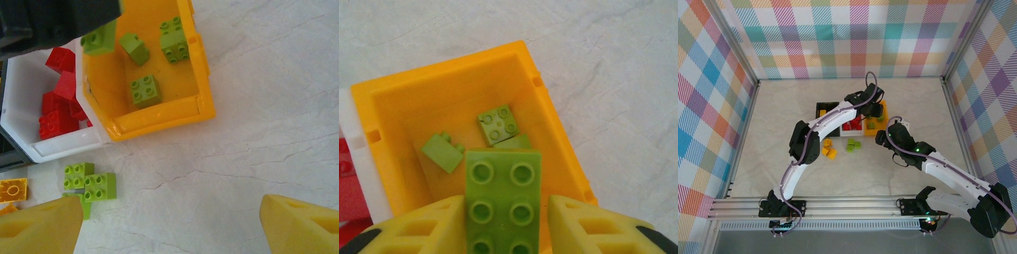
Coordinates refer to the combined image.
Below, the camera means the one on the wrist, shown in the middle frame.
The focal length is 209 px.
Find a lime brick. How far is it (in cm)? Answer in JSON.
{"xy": [504, 206], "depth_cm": 8.5}
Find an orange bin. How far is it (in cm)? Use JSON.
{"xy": [444, 66], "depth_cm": 13.7}
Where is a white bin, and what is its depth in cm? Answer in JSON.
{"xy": [352, 142], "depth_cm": 11.9}
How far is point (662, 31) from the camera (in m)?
0.294
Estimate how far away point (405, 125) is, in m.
0.187
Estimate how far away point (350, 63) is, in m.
0.198
